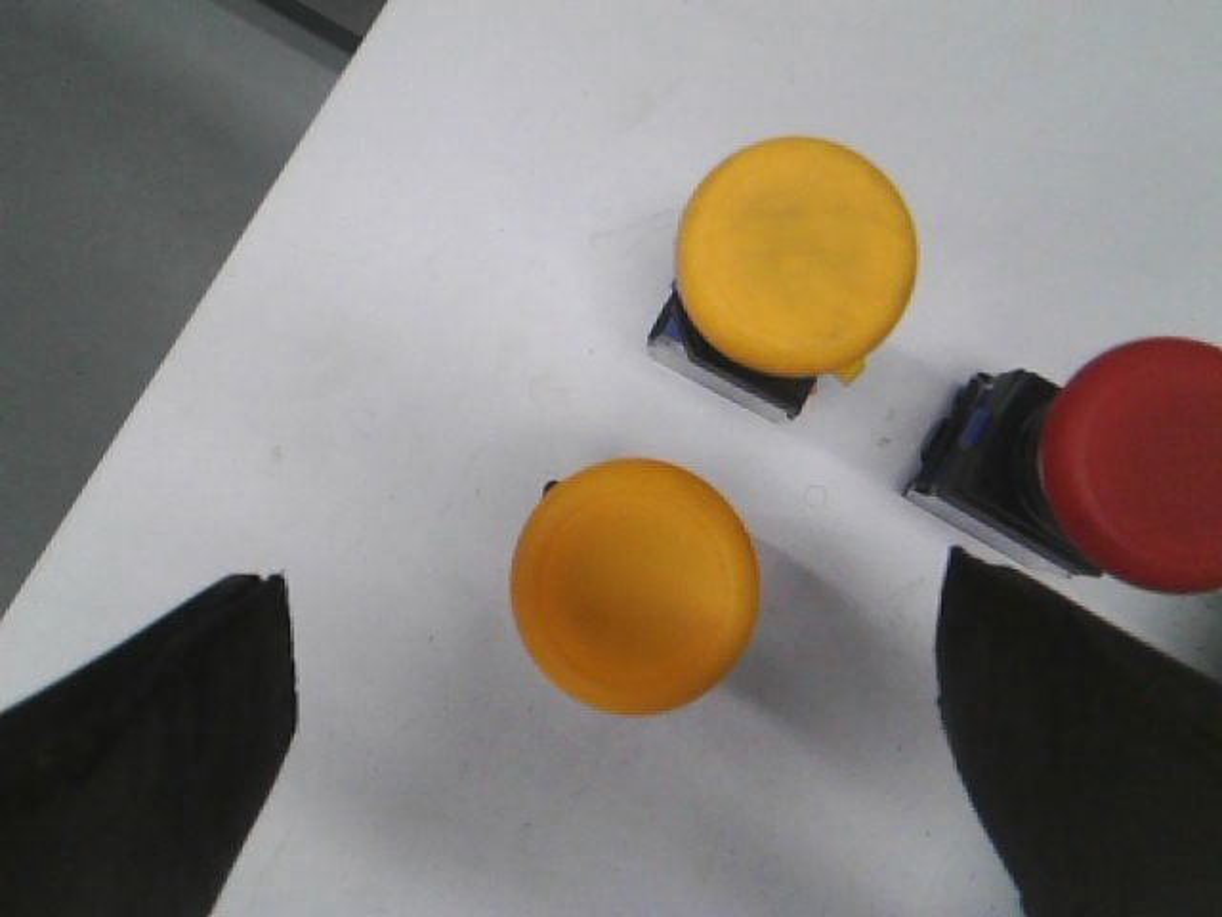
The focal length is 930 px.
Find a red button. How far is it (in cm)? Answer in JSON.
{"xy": [1131, 449], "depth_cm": 14.2}
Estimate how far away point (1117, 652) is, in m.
0.078
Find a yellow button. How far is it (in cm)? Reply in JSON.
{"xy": [634, 562], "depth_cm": 14.2}
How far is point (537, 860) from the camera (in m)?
0.211
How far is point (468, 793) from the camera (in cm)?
21.3
